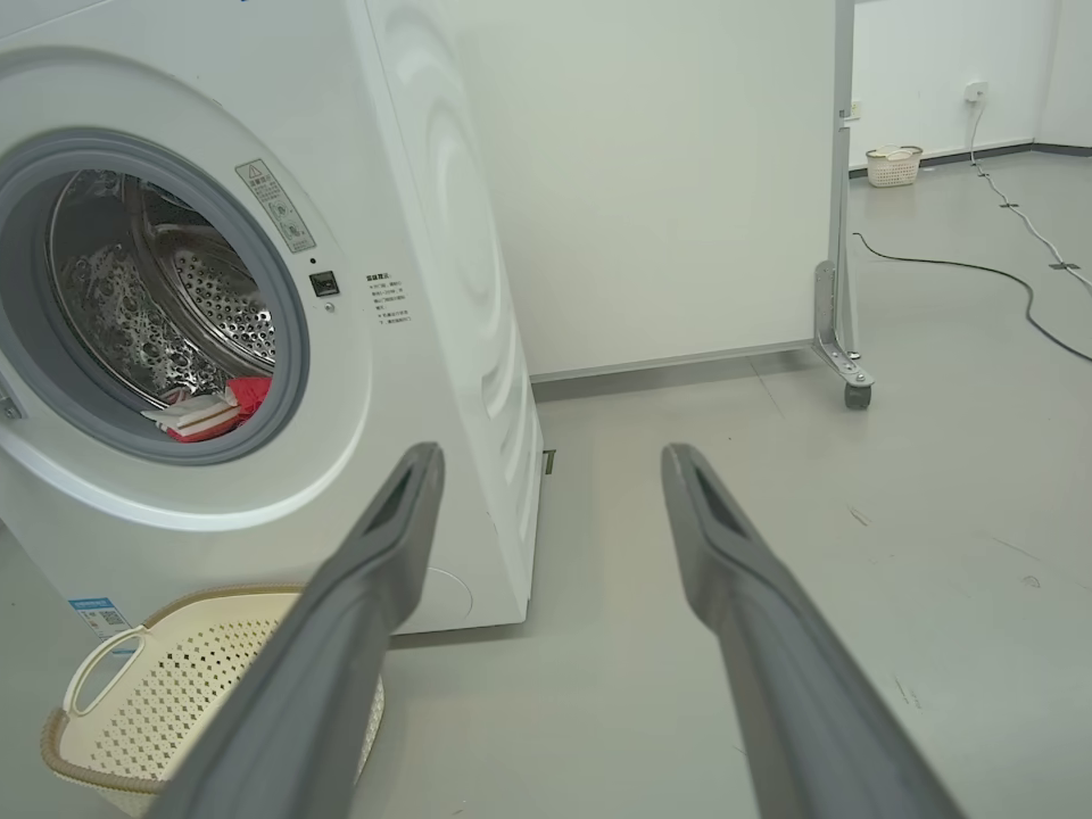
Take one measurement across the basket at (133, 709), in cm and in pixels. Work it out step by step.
True size ≈ 22.0 cm
Edges: (81, 784), (219, 589)
Size in pixels = √((219 − 81)² + (784 − 589)²) = 239 px
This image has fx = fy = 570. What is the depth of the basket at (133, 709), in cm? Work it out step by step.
Distance = focal length × true size / size in pixels = 570 × 22.0 / 239 = 52.5 cm
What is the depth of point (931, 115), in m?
2.431
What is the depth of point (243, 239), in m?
0.460
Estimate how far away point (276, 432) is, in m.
0.565
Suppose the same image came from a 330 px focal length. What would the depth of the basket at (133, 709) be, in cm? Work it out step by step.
Distance = focal length × true size / size in pixels = 330 × 22.0 / 239 = 30.4 cm
